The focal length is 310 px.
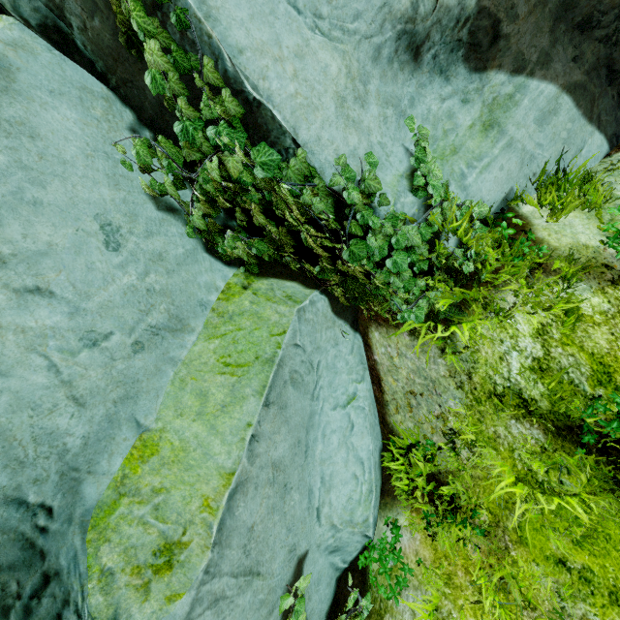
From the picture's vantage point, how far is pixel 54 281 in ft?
6.66

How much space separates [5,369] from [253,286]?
1.77m

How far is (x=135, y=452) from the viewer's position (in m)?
2.15

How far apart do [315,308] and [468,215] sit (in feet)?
4.88

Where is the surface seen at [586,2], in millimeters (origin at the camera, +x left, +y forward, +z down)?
(-2246, 2518, -2498)

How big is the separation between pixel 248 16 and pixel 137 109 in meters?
1.21

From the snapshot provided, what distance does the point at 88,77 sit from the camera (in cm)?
233

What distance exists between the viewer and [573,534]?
2197 millimetres

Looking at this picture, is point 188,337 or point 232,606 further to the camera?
point 188,337

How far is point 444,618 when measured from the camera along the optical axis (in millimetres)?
2480

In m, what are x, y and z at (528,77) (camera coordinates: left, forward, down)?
(-1.92, 2.73, -2.04)

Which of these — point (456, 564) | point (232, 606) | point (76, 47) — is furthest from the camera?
point (456, 564)

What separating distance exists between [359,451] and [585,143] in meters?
3.83

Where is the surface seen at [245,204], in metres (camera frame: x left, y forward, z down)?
(0.51, 2.46, -0.83)

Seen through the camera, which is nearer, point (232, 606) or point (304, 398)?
point (232, 606)

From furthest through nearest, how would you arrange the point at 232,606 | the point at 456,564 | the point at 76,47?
the point at 456,564 > the point at 76,47 > the point at 232,606

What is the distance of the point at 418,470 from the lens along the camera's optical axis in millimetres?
3074

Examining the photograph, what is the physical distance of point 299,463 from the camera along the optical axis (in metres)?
2.69

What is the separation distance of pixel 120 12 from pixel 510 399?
4.00 meters

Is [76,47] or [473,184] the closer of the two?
[76,47]

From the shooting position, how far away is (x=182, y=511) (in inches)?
77.8

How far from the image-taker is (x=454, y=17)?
246 cm

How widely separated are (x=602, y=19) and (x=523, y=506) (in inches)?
161
